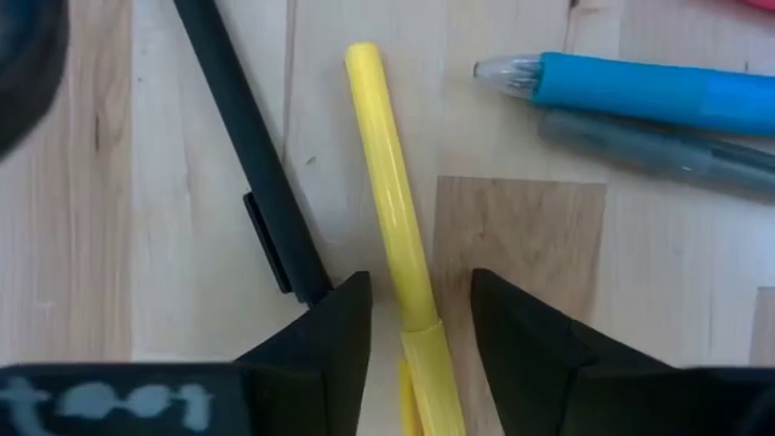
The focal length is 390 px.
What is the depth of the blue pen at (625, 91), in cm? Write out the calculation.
Physical span ≈ 1.2 cm
Endpoints: (623, 115), (629, 62)
Span in pixels = sqrt((629 - 623)^2 + (115 - 62)^2) = 53 px
Depth = focal length * physical span / span in pixels = 390 * 1.2 / 53 = 8.8 cm
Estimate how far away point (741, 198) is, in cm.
9.9
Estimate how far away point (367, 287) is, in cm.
9.4
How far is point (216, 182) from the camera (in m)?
0.104
